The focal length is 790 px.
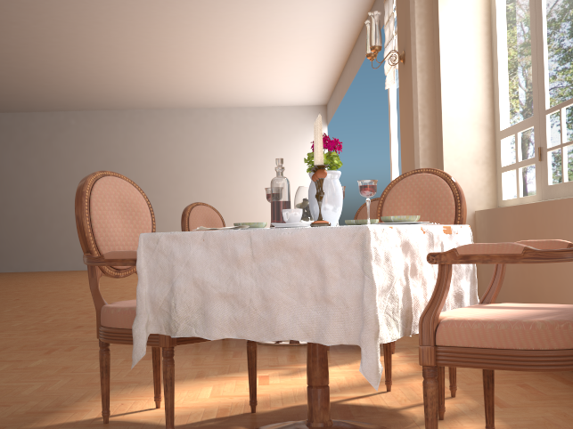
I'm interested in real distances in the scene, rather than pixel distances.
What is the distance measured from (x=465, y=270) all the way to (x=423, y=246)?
1.12ft

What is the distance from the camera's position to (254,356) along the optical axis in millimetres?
2944

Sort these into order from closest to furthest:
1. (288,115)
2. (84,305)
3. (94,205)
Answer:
(94,205), (84,305), (288,115)

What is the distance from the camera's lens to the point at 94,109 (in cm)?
1969

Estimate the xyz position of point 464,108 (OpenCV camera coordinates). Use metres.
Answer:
(1.19, -0.71, 5.30)

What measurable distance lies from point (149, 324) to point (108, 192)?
757mm

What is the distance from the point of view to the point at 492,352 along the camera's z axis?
1970 mm

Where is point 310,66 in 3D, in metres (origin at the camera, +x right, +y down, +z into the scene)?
(0.47, -2.89, 15.43)

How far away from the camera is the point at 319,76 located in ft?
53.8

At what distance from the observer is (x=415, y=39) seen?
5.49 metres

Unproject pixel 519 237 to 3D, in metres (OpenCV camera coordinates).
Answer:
(1.28, 0.13, 4.36)

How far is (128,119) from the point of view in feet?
65.0

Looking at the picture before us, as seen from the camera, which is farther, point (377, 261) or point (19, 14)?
point (19, 14)

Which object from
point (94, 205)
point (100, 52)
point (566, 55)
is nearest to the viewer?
point (94, 205)

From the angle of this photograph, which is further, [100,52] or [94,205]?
[100,52]

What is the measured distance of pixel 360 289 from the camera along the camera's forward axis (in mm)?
1998

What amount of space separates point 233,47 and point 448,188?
434 inches

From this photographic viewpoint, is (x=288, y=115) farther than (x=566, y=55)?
Yes

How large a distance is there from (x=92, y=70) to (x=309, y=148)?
6477 mm

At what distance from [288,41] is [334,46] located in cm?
94

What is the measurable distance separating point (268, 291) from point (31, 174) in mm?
18713

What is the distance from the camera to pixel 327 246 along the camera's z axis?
2.05 meters

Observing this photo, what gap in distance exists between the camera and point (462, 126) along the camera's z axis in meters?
5.30
